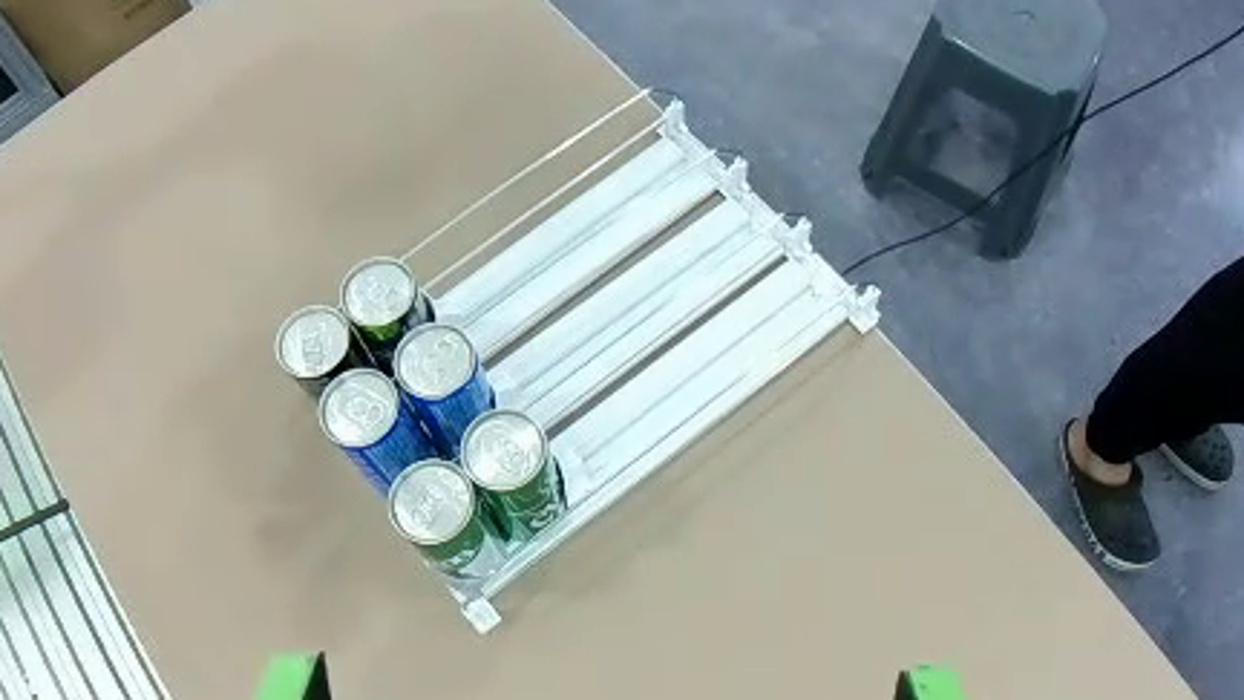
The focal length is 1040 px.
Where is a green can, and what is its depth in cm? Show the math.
Location: (511, 459)
Opposite edges: (482, 489), (551, 454)
Apparent size = sqrt((551 - 482)^2 + (489 - 454)^2) = 77 px
Actual size: about 4.6 cm
Distance from the camera = focal length * actual size / apparent size = 1040 * 4.6 / 77 = 62.1 cm
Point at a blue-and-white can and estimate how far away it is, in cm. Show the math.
Location: (439, 370)
Opposite edges: (414, 404), (480, 364)
Apparent size = sqrt((480 - 414)^2 + (404 - 364)^2) = 77 px
Actual size: about 4.8 cm
Distance from the camera = focal length * actual size / apparent size = 1040 * 4.8 / 77 = 64.8 cm
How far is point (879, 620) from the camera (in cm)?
69.2
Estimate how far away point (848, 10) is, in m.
2.00
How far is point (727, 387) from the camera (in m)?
0.76
